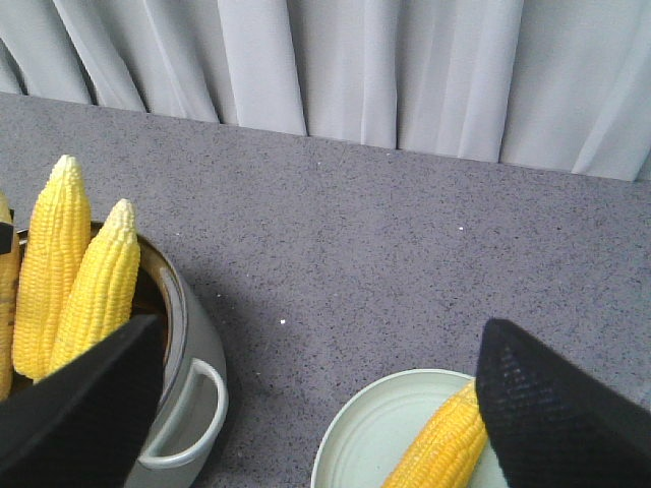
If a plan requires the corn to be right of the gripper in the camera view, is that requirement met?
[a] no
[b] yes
b
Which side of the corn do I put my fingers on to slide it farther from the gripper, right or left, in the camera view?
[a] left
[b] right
a
